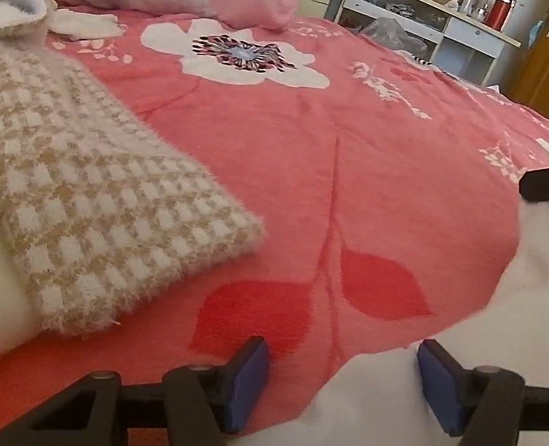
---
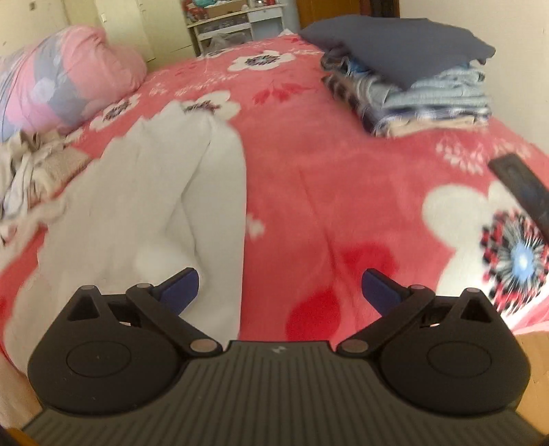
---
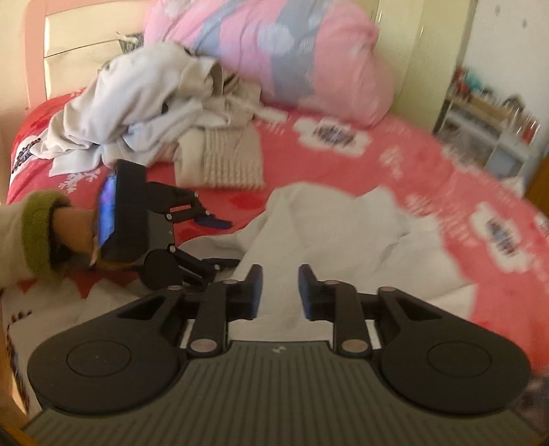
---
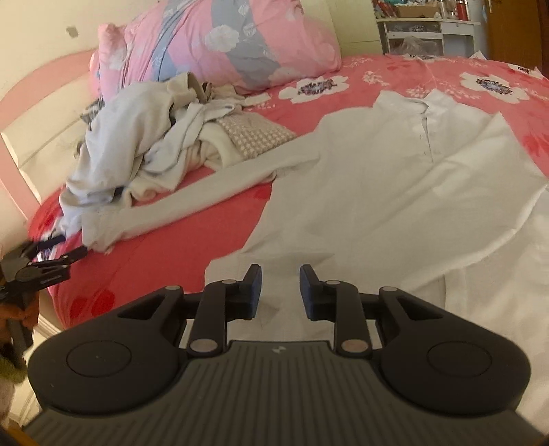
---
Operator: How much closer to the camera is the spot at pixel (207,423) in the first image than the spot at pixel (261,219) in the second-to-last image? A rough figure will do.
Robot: 32 centimetres
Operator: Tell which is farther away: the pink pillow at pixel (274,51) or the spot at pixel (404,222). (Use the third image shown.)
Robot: The pink pillow at pixel (274,51)
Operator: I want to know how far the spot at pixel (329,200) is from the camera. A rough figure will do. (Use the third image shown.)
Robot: 44 centimetres
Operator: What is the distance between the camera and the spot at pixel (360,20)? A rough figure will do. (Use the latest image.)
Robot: 151 centimetres
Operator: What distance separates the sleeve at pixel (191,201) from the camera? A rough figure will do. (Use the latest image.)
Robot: 38 centimetres
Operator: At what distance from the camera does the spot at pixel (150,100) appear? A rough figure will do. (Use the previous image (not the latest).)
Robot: 42 centimetres
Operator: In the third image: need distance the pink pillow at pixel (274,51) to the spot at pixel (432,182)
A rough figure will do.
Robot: 59 centimetres
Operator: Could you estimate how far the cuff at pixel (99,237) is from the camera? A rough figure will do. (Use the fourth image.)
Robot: 37 centimetres
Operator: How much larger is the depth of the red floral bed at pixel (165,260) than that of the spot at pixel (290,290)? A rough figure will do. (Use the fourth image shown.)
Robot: 11 centimetres
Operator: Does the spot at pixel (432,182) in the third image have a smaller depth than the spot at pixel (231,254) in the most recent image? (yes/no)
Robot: No
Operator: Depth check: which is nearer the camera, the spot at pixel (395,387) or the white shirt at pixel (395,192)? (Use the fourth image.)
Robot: The spot at pixel (395,387)
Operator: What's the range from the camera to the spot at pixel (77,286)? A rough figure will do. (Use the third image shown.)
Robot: 25 centimetres
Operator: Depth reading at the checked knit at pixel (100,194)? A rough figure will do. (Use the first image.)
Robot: 15 centimetres
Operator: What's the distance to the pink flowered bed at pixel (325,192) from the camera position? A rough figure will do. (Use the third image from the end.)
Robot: 27 centimetres
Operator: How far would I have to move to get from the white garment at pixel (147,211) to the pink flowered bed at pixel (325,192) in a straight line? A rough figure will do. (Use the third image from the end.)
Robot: 21 centimetres
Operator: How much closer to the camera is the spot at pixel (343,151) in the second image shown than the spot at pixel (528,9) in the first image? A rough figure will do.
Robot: 150 centimetres
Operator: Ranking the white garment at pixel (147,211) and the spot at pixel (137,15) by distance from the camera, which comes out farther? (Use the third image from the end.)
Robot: The spot at pixel (137,15)
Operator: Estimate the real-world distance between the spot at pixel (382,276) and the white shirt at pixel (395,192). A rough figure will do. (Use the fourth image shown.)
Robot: 12 centimetres
